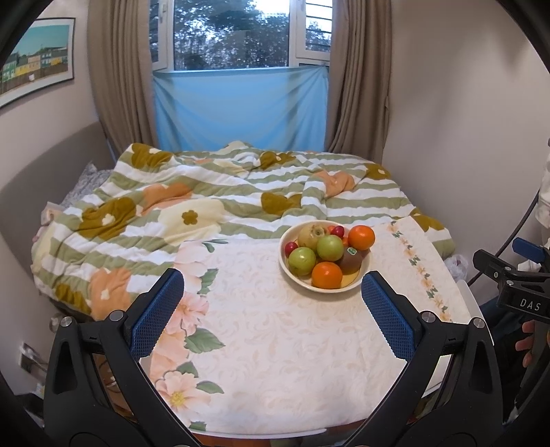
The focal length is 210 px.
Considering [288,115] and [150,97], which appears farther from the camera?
[288,115]

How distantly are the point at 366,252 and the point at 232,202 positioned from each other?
600 millimetres

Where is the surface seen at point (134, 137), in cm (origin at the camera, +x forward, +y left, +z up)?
(122.5, 100.4, 53.1)

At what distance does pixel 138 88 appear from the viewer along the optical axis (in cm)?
102.8

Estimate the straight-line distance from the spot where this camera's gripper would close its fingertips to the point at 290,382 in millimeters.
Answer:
255

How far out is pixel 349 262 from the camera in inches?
15.48

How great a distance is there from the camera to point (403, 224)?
0.535 m

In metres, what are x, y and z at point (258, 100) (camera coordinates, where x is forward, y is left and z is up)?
(1.395, 0.110, 0.804)

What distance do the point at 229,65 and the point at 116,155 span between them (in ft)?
3.592

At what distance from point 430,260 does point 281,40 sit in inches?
61.72

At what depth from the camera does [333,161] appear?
1294 millimetres

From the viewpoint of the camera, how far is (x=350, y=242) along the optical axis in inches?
16.64

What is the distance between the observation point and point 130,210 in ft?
2.724

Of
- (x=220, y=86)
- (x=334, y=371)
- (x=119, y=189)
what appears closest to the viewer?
(x=334, y=371)

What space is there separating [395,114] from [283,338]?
148.3 centimetres

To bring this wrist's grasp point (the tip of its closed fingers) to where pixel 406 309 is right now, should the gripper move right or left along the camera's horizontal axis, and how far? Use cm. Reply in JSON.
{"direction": "right", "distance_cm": 5.6}

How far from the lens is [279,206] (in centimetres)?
86.6

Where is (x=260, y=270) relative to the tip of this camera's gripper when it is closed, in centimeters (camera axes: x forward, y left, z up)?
(29.5, 2.8, -8.9)

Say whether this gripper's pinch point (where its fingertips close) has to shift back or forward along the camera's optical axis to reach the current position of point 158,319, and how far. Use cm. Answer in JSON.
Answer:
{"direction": "back", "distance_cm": 5.5}

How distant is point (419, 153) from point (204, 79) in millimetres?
1509

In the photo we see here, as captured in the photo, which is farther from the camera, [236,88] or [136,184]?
[236,88]

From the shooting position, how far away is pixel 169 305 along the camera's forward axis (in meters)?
0.088

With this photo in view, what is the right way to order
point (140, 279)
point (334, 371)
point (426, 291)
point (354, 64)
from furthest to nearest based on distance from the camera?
point (354, 64) → point (140, 279) → point (426, 291) → point (334, 371)

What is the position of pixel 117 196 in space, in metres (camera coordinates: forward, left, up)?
(0.834, 0.772, 0.067)

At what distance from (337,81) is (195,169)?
1.087 m

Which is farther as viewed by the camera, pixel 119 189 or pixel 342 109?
pixel 342 109

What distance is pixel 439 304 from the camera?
322 millimetres
